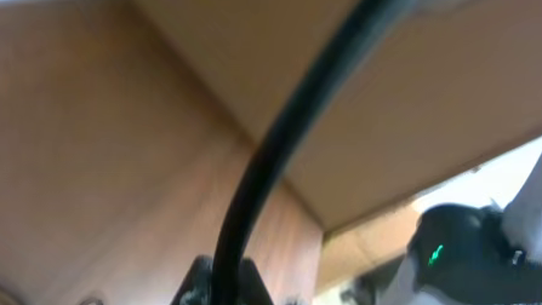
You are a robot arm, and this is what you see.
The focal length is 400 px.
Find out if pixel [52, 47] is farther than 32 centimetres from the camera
yes
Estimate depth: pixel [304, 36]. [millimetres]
866 millimetres, roughly.
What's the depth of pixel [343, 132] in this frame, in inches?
The camera is 36.8 inches from pixel [343, 132].
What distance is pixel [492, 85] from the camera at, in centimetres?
81.7 centimetres or so.
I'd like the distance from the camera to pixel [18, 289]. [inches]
It's about 15.8 inches away.
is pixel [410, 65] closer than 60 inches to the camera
yes
